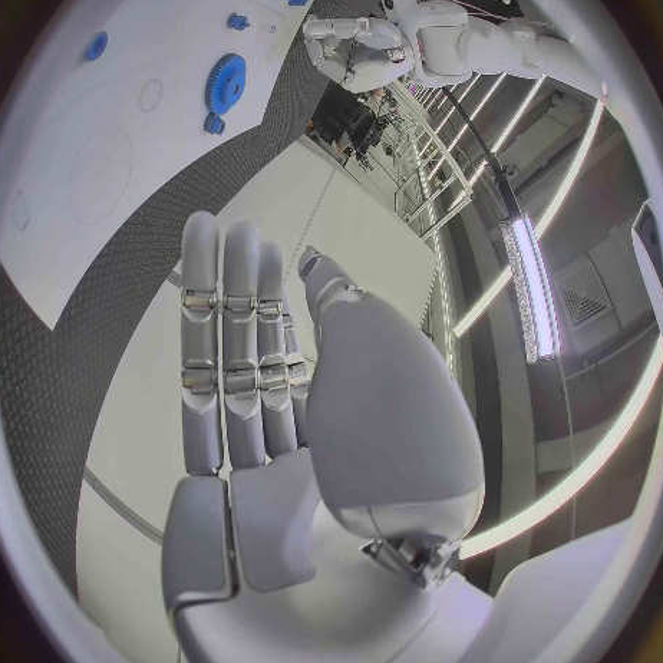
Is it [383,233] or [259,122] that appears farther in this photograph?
[383,233]

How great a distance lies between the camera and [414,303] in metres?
1.208

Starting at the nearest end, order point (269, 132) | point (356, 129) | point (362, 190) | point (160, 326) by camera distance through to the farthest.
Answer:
1. point (269, 132)
2. point (160, 326)
3. point (362, 190)
4. point (356, 129)

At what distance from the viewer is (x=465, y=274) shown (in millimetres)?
2100

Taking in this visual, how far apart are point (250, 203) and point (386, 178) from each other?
6.783 ft

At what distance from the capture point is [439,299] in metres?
2.222

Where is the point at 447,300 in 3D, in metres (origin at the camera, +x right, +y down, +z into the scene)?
(1.362, -0.289, 2.036)

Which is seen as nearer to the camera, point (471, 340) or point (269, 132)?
point (269, 132)

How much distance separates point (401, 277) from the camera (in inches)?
45.20

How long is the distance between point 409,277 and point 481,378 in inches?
55.37

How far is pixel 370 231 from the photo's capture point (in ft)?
3.449

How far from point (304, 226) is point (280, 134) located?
1.819 feet

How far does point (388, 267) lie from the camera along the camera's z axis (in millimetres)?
1110

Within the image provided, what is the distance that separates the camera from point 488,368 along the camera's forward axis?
1652mm

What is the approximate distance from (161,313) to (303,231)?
0.738 m

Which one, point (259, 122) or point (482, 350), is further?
point (482, 350)

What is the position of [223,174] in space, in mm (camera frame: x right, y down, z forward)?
(-182, -212, 254)

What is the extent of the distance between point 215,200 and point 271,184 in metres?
0.714

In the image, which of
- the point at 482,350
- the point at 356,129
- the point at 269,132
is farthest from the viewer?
the point at 482,350

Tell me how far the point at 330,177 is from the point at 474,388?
2.103m

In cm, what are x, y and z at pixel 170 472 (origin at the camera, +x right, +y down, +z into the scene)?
(-74.2, 52.3, 61.3)

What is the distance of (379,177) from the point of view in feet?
7.186

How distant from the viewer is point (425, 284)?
1225mm
